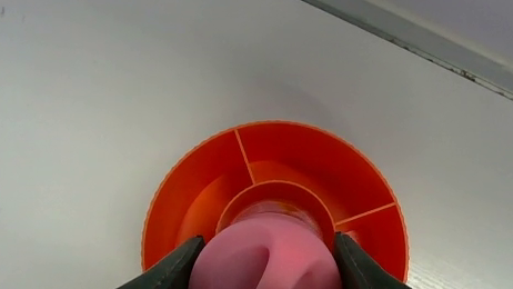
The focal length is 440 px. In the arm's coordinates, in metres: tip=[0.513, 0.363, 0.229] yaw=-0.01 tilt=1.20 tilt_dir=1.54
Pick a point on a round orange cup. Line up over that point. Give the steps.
Round orange cup: at (297, 168)
Spot straight below the gripper: (269, 244)
Gap right in the image ≈ 0.019 m
Gap up in the image ≈ 0.076 m
Image right, in the arm's axes = (cos(yaw), sin(yaw)) = (cos(-0.01), sin(-0.01)) = (1.000, -0.010)
Image up, in the arm's axes = (-sin(yaw), cos(yaw)) = (0.010, 1.000)
Move = gap right * image right + gap up * image up = 0.019 * (1.000, -0.010) + 0.076 * (0.010, 1.000) = (0.020, 0.076) m
Target = tip + move = (0.513, 0.363) + (0.020, 0.076) = (0.533, 0.439) m
Distance to move = sqrt(0.020^2 + 0.076^2) = 0.079 m
Lined up before moving (within 0.02 m)? 0.079 >= 0.02, so no
